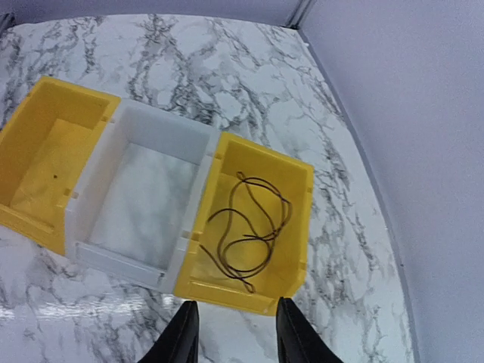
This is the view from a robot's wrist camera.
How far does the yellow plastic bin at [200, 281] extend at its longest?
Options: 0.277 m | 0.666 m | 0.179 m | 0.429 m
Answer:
0.179 m
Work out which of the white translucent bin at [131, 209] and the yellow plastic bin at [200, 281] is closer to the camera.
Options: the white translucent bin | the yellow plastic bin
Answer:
the yellow plastic bin
